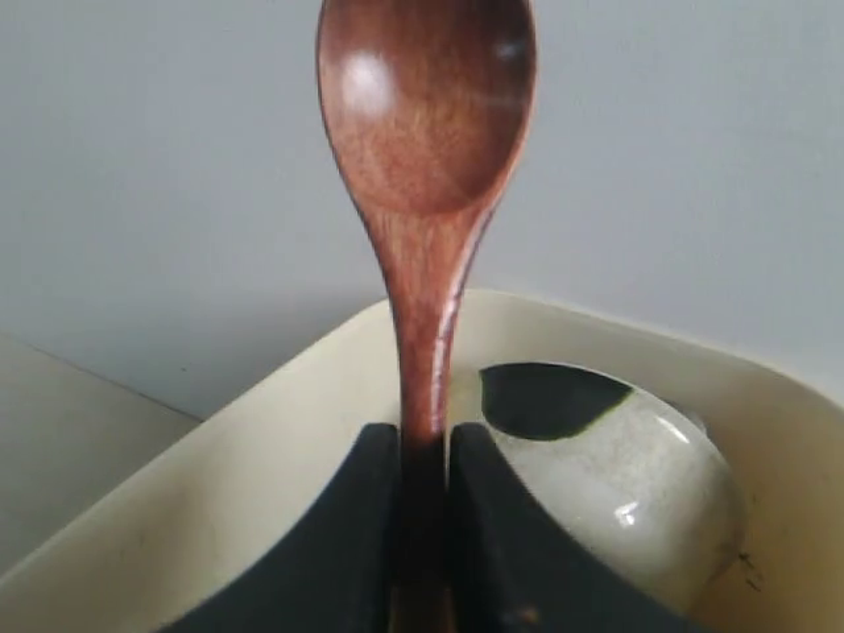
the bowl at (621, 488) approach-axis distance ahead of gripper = 74 millimetres.
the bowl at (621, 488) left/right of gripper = Right.
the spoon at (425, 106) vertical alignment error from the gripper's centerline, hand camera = Up: 64 millimetres.
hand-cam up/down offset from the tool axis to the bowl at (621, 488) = Down: 60 millimetres.
